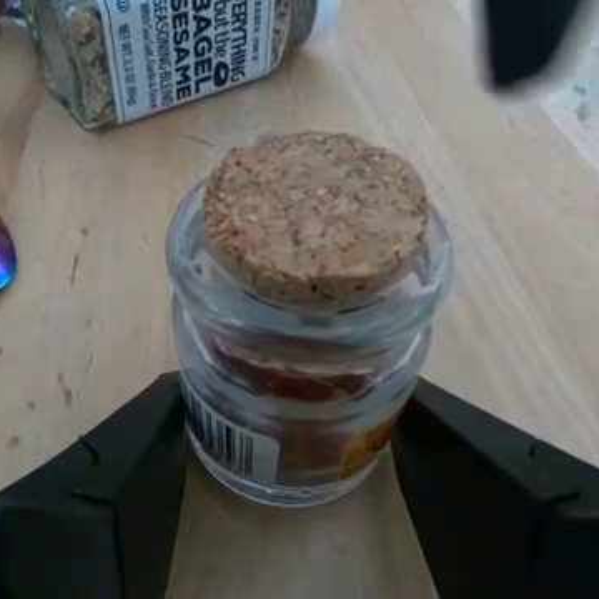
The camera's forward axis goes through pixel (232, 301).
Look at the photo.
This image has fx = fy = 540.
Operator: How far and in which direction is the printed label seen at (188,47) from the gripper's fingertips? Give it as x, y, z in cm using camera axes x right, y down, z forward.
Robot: (-2.5, -10.1, 6.4)
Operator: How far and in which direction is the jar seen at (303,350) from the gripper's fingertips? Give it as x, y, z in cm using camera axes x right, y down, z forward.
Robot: (-0.1, -1.2, -3.8)
